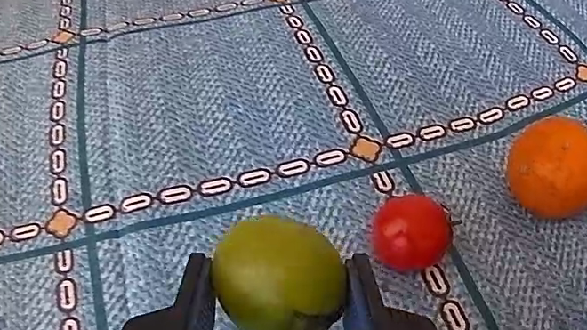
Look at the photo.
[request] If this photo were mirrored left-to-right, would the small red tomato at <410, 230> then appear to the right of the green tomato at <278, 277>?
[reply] no
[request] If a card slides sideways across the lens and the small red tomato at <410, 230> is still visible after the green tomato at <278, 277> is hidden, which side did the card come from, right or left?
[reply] left
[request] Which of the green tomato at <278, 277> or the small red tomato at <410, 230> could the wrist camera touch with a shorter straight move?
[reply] the green tomato
